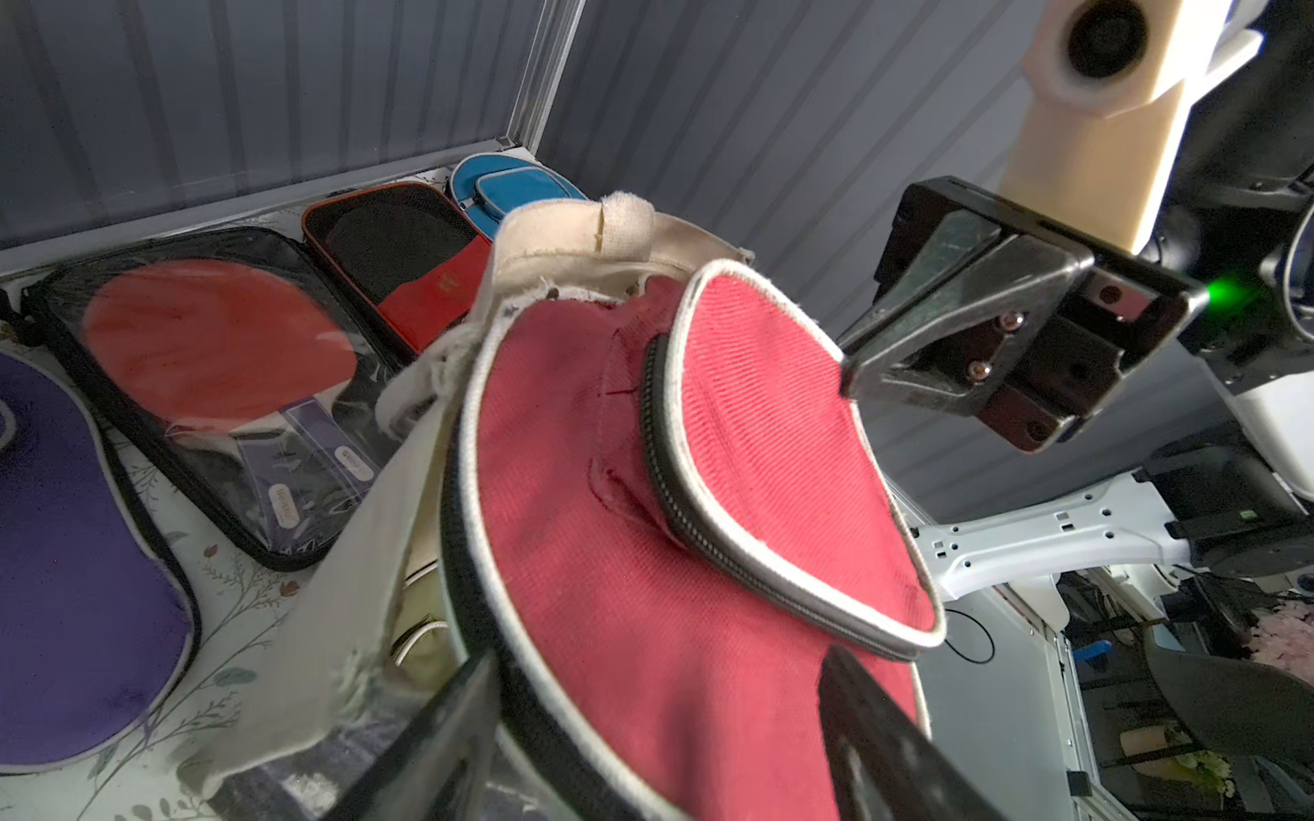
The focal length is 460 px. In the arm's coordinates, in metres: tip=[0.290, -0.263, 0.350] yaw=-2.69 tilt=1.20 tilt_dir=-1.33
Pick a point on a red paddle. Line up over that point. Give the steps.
Red paddle: pixel (215, 341)
Spot straight below the gripper: (432, 763)
Error right in the picture ≈ -0.235 m
Error up in the picture ≈ 0.244 m
Picture right, in the arm's axes = (cos(yaw), sin(yaw)) = (cos(-2.69), sin(-2.69)) = (-0.900, -0.436)
Picture up, in the arm's axes = (-sin(yaw), cos(yaw)) = (0.436, -0.900)
Move = error right × picture right + error up × picture up = -0.235 × (-0.900, -0.436) + 0.244 × (0.436, -0.900) = (0.318, -0.117) m
Goal = tip + move = (0.290, -0.263) + (0.318, -0.117) = (0.608, -0.380) m
Distance to move = √(0.318² + (-0.117)²) = 0.339 m
Lined up already (within 0.02 m)? 0.339 ≥ 0.02, so no
